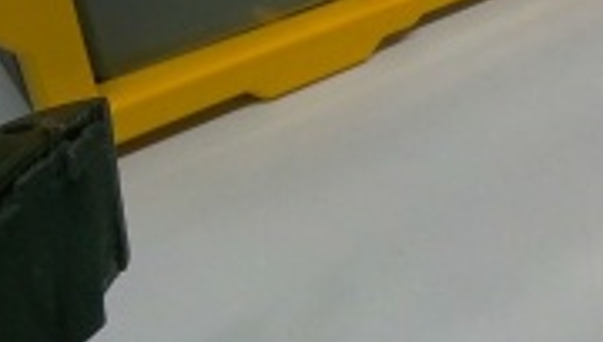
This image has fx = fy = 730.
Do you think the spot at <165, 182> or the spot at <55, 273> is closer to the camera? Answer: the spot at <55, 273>
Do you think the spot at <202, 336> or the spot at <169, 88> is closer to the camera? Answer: the spot at <202, 336>
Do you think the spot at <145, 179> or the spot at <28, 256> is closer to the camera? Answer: the spot at <28, 256>
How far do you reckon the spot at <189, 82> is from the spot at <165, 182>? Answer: 3.6 cm
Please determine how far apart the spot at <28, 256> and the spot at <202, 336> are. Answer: 13.6 cm
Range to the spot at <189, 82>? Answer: 26.2 cm
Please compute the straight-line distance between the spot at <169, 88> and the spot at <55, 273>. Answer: 18.1 cm
